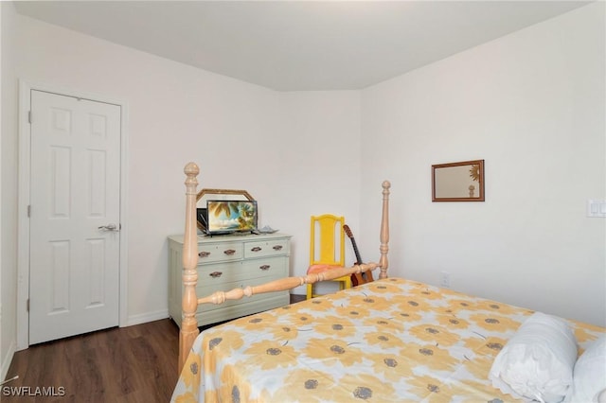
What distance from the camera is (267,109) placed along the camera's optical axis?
3.70 meters

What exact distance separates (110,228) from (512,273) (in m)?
3.44

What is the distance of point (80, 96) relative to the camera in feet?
8.16

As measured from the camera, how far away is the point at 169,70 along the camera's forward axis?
2953mm

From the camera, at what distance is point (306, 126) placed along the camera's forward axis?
12.3ft

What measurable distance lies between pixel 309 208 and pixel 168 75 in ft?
6.92

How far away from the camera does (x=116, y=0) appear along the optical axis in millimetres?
2064

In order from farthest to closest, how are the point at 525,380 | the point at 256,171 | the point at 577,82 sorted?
the point at 256,171 → the point at 577,82 → the point at 525,380

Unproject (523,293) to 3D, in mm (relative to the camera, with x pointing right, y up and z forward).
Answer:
(1751, -734, 2355)

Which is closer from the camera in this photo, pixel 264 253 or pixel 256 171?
pixel 264 253

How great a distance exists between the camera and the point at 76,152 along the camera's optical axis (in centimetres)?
248

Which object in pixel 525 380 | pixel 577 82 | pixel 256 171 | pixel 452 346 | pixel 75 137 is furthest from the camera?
pixel 256 171

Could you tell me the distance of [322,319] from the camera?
4.59 ft

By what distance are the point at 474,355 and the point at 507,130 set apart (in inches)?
81.1

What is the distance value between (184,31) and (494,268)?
129 inches

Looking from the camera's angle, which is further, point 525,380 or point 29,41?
point 29,41

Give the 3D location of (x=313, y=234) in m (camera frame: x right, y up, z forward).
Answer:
(0.13, -0.40, 3.63)

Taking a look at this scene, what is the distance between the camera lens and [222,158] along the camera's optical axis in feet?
10.9

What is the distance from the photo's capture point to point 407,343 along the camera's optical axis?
3.82 ft

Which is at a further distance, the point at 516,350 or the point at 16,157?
the point at 16,157

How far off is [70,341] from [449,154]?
367 cm

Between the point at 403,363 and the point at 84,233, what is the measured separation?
270 cm

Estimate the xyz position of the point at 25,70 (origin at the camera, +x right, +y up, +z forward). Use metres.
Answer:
(-2.14, 1.01, 2.28)
